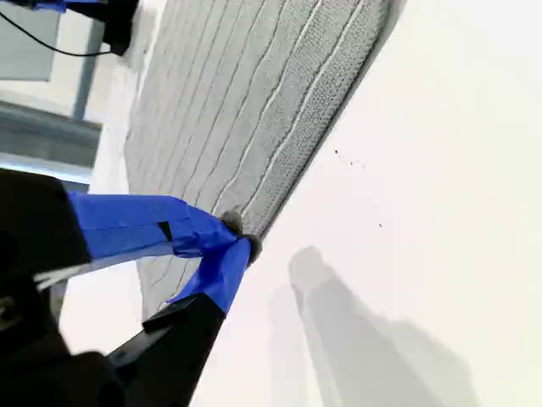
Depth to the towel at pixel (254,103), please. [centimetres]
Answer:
19.2
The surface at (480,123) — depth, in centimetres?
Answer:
9.4
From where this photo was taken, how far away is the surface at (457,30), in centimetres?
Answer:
10.0
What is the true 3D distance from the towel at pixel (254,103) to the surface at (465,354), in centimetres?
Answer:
14.3
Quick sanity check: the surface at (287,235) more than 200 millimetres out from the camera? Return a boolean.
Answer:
false
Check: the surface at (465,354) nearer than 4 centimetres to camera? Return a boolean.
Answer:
false
